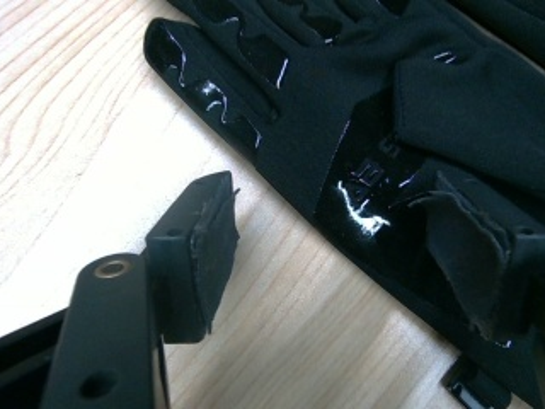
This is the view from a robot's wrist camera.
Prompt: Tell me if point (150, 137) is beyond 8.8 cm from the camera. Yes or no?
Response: yes

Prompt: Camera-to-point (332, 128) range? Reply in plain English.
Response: Approximately 11 cm.

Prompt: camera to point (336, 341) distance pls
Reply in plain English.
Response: It's about 10 cm away.

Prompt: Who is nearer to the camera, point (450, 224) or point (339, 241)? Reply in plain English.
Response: Point (450, 224) is closer.

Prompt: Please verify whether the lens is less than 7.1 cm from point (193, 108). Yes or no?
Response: no

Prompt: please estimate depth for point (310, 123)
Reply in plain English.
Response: About 11 cm.

